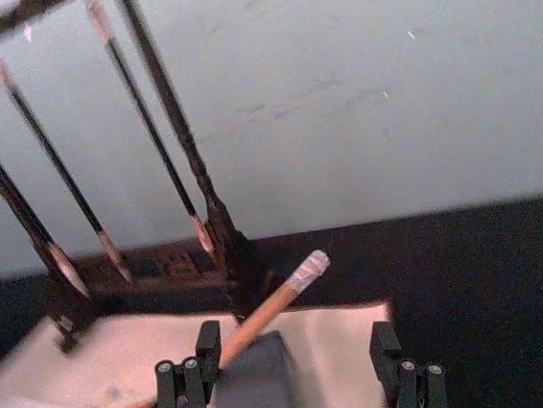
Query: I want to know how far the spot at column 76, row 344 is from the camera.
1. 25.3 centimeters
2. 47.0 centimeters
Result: 2
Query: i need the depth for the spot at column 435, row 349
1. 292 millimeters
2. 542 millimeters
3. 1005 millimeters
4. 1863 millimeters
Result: 1
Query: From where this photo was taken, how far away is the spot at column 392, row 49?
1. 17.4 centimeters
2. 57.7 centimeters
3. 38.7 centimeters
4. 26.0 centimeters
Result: 3
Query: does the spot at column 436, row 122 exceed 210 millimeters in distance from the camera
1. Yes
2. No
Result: 1
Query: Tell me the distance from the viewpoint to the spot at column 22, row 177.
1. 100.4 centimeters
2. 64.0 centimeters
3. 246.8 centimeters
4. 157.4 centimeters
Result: 2
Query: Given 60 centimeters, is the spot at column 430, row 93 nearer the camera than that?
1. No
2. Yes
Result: 2
